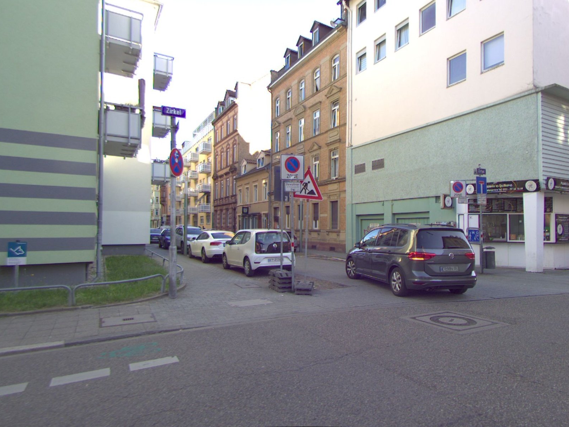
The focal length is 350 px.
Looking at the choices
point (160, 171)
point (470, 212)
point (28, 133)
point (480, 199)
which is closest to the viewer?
point (28, 133)

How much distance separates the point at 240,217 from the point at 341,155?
1923 cm

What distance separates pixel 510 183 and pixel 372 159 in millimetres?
8098

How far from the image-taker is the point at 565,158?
1278cm

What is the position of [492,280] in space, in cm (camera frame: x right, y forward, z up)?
(604, 978, -187)

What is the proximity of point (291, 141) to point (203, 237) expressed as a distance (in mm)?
15080

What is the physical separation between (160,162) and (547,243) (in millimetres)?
18412

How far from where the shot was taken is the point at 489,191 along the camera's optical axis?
14.2m

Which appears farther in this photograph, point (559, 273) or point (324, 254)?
point (324, 254)

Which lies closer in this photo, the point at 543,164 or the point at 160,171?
the point at 543,164

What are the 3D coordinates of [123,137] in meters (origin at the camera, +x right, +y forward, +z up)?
(-4.69, 10.57, 2.14)

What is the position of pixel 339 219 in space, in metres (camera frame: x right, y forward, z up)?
(3.64, 22.72, -0.36)

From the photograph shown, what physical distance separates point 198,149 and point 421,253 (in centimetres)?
4882

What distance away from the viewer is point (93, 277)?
29.2ft

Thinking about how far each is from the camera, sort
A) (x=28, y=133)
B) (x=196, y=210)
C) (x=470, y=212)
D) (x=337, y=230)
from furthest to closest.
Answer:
1. (x=196, y=210)
2. (x=337, y=230)
3. (x=470, y=212)
4. (x=28, y=133)

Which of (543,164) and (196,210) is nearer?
(543,164)

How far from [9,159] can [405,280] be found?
8857mm

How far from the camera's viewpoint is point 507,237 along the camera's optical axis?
45.6ft

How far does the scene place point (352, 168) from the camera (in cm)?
2151

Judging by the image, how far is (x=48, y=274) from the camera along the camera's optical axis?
8.29 metres

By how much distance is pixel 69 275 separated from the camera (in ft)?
27.6

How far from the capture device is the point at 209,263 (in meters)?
14.7

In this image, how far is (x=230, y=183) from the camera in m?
42.7
